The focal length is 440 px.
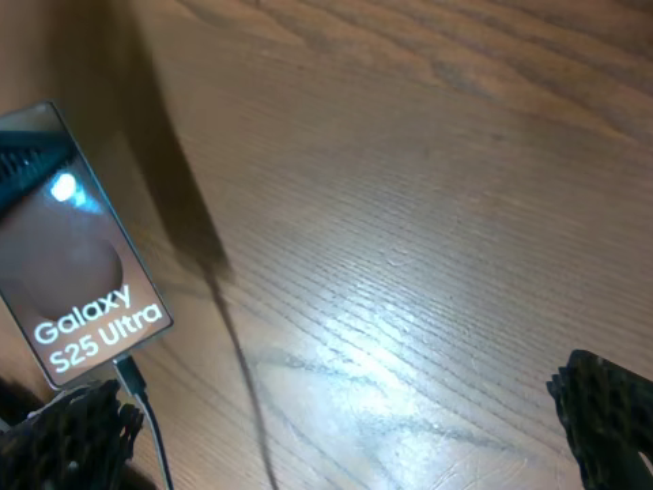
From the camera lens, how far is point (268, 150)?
0.291 meters

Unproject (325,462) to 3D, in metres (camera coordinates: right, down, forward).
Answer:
(0.000, 0.153, 0.310)

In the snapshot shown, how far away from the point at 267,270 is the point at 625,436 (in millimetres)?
249

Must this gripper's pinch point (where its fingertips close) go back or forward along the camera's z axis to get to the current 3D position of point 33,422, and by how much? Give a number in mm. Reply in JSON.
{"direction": "back", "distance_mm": 20}

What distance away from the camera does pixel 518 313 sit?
0.808 ft

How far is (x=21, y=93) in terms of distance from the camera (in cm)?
37.6

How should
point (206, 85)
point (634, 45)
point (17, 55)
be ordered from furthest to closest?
point (17, 55) → point (206, 85) → point (634, 45)

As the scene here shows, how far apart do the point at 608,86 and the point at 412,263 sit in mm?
134

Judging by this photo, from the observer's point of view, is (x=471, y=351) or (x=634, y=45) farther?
(x=471, y=351)

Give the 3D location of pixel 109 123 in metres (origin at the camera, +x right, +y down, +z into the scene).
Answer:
(-0.170, -0.095, 0.342)

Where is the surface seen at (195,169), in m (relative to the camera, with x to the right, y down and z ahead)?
(-0.094, -0.054, 0.316)

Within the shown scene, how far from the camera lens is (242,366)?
32.6 centimetres

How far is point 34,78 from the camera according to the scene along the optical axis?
0.367 meters

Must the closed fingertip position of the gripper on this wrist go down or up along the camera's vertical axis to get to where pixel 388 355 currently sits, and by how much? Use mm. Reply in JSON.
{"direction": "down", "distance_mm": 36}

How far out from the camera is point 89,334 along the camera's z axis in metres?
0.247

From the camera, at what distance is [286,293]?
0.991ft

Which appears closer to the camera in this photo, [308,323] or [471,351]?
[471,351]

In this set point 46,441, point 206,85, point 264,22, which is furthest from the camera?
point 206,85

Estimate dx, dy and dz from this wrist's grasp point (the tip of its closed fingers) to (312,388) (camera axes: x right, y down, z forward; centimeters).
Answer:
(-0.9, 6.5, 21.0)

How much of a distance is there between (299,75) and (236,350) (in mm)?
197

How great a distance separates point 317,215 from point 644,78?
185 mm

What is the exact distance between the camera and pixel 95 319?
0.813 ft

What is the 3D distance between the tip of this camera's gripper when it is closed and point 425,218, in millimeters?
181

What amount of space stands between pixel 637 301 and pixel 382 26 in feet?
0.659

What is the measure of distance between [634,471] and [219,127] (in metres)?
0.287

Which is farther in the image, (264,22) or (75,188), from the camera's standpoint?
(264,22)

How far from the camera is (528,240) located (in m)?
0.239
